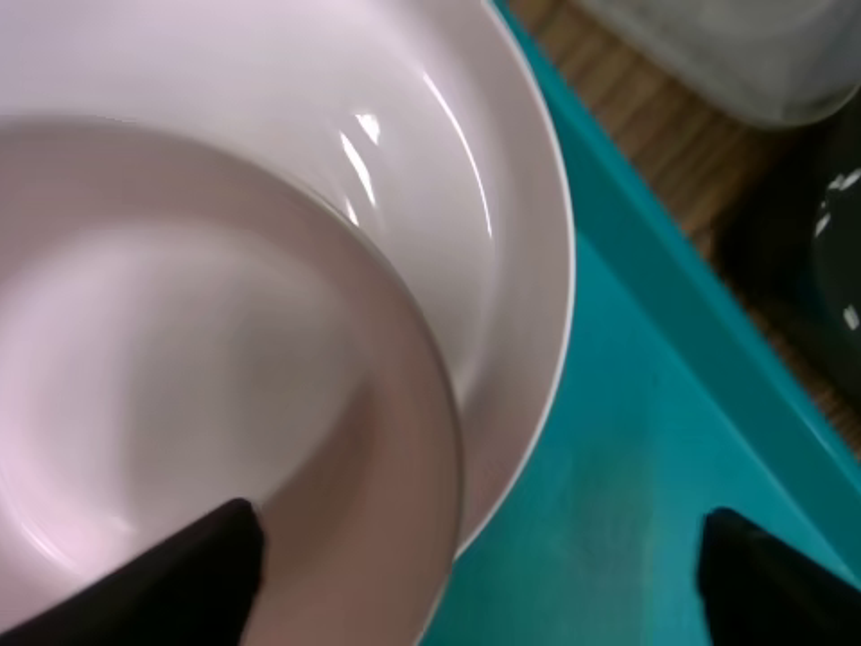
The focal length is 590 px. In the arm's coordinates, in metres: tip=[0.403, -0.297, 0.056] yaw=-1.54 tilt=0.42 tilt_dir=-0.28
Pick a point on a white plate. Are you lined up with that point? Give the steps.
White plate: pixel (370, 96)
Going straight down, the gripper lands at: (454, 459)
Offset right in the image ≈ -0.019 m
Offset up in the image ≈ 0.085 m
Image right, in the arm's axes = (cos(yaw), sin(yaw)) = (cos(-1.54), sin(-1.54)) = (0.031, -1.000)
Image up, in the arm's axes = (-sin(yaw), cos(yaw)) = (1.000, 0.031)
Move = offset right * image right + offset up * image up = -0.019 * (0.031, -1.000) + 0.085 * (1.000, 0.031) = (0.084, 0.022) m
Goal = tip + move = (0.403, -0.297) + (0.084, 0.022) = (0.487, -0.275) m
Distance to move = sqrt(0.084^2 + 0.022^2) = 0.087 m
Lined up (within 0.02 m)? 0.087 >= 0.02, so no
